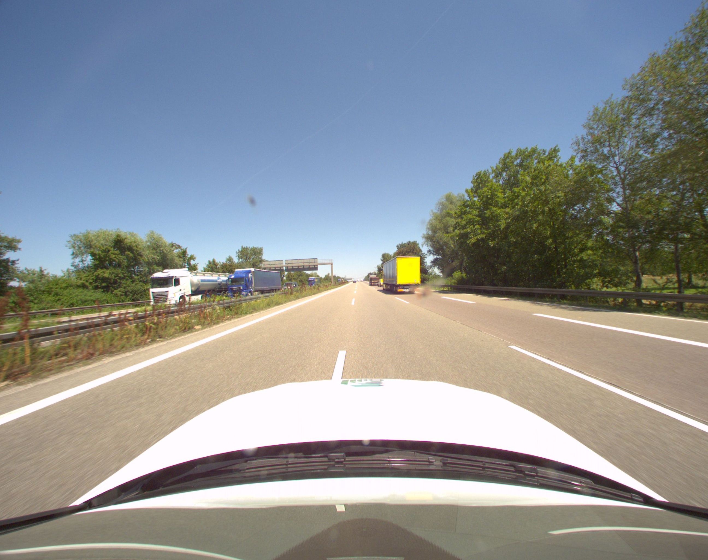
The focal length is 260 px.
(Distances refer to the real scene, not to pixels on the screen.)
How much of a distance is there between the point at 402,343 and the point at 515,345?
2.49m

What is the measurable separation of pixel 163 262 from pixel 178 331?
39545mm

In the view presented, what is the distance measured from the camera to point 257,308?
15.8 meters

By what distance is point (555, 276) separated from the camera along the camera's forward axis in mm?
19078

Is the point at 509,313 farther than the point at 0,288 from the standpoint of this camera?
No

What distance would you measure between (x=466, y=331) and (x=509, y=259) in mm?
20247

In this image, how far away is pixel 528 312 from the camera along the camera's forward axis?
1126 cm

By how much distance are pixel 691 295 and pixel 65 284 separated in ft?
162

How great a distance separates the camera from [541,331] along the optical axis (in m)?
7.32

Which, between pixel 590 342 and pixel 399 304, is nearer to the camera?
pixel 590 342

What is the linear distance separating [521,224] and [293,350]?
65.1 feet

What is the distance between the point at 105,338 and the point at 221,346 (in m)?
2.83

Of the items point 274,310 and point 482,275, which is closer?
point 274,310

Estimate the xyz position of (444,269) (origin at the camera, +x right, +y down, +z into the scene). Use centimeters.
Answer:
(1978, -209, 6147)

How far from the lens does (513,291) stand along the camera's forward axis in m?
23.2

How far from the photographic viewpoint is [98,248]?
31512mm

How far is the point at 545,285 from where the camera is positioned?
19013 millimetres

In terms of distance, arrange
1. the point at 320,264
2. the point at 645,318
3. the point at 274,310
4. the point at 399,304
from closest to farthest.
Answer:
the point at 645,318 < the point at 274,310 < the point at 399,304 < the point at 320,264

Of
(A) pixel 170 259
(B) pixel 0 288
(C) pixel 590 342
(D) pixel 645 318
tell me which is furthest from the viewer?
(A) pixel 170 259

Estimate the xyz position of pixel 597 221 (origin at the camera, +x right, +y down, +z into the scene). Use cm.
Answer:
(1562, -370, 1733)

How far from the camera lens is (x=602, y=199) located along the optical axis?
16.2 meters

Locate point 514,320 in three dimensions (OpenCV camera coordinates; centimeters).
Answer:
(550, 147, 938)

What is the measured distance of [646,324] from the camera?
8.01 meters
